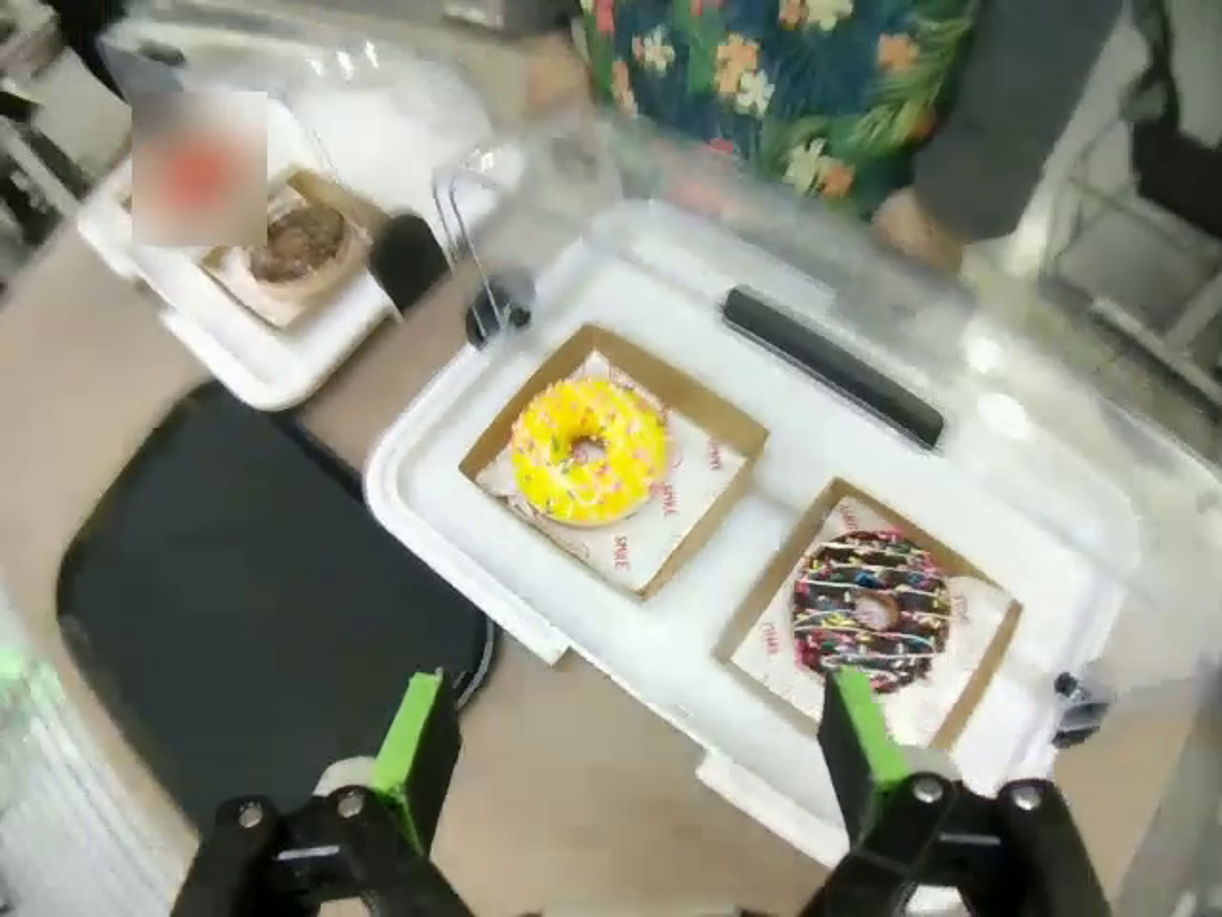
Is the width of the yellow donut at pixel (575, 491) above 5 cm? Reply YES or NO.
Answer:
YES
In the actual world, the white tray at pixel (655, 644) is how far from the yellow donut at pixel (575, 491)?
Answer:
I'd say 10.0 cm.
